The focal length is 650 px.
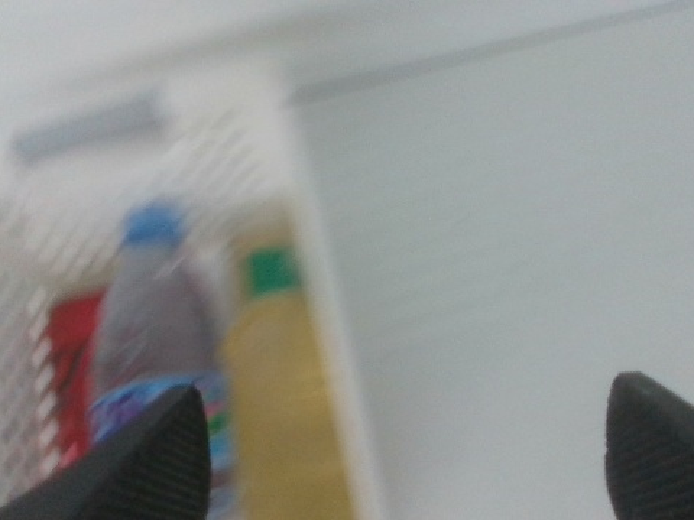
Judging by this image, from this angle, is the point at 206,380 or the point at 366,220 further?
the point at 366,220

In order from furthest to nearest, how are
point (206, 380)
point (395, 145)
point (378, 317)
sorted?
point (395, 145) > point (378, 317) > point (206, 380)

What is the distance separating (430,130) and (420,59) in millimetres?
57

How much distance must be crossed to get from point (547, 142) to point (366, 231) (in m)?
0.139

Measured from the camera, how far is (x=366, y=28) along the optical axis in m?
0.440

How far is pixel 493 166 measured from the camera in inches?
17.46

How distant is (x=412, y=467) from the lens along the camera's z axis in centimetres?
39.2

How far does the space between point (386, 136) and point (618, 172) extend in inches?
6.29

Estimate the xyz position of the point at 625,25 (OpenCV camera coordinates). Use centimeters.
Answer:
(20.0, -17.0, 46.2)

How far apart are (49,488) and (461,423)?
337 mm

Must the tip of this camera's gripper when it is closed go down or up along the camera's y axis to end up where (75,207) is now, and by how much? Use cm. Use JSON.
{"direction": "up", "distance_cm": 5.9}

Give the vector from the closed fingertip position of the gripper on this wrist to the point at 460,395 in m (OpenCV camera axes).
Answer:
(0.058, 0.055, 0.283)

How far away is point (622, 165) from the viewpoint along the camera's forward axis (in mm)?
431

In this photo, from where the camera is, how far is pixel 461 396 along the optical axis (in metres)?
0.401

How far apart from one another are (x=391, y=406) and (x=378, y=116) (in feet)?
0.668

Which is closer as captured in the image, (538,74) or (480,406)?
(480,406)

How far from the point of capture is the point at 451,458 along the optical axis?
0.391 metres

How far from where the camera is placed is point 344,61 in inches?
18.64

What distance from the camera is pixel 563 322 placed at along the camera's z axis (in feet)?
1.331

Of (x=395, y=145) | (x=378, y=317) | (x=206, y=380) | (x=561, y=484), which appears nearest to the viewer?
(x=206, y=380)

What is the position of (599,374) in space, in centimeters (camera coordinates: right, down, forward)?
(15.5, 7.1, 39.3)

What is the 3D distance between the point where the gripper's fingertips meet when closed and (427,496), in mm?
292

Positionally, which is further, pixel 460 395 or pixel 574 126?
pixel 574 126

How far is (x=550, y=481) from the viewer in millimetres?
380

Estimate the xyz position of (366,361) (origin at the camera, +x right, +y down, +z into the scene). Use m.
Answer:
(0.012, 0.065, 0.415)

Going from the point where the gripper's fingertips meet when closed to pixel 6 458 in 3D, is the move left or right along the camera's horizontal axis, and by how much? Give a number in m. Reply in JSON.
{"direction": "left", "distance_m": 0.179}

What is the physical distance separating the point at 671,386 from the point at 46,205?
37.5 cm
